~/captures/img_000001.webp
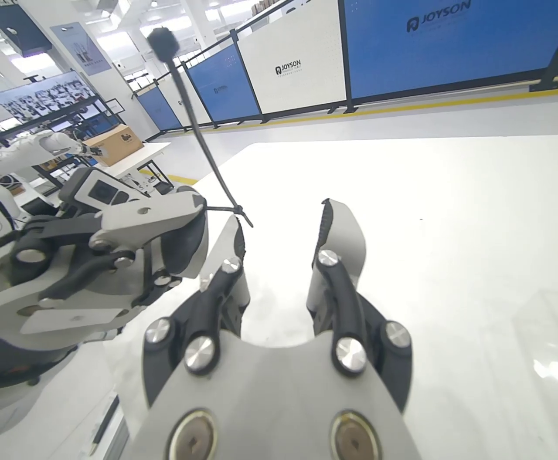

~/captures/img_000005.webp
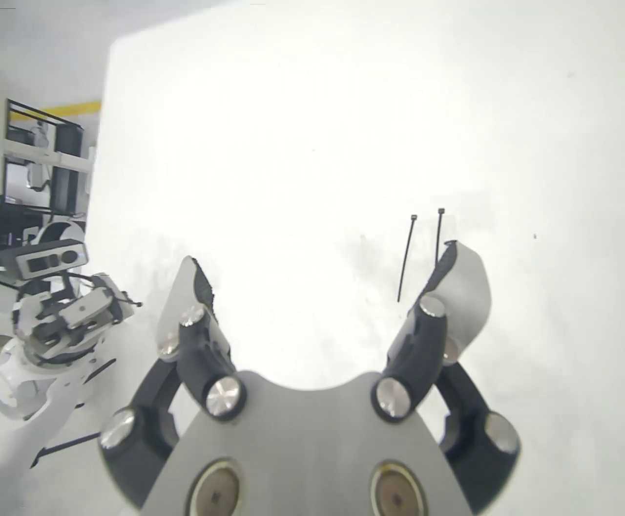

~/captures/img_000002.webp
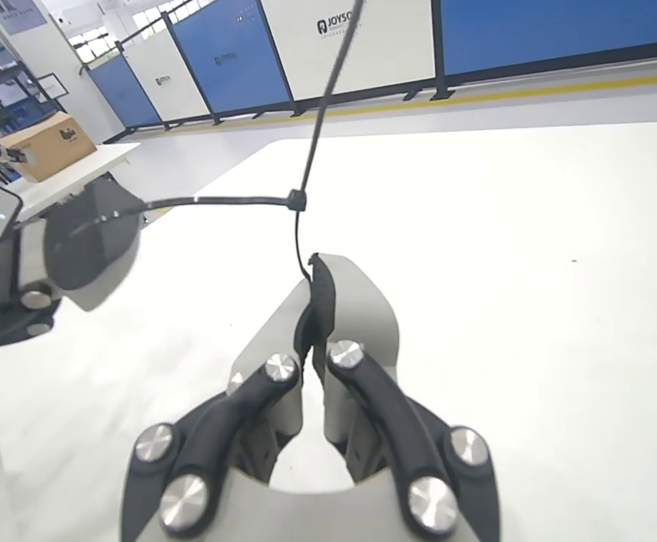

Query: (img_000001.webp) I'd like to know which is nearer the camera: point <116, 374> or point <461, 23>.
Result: point <116, 374>
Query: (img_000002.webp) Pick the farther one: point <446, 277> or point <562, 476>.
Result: point <446, 277>
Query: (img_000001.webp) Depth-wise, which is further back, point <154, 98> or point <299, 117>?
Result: point <154, 98>
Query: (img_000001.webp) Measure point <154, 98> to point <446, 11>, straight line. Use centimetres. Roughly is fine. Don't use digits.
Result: four hundred sixty-three centimetres
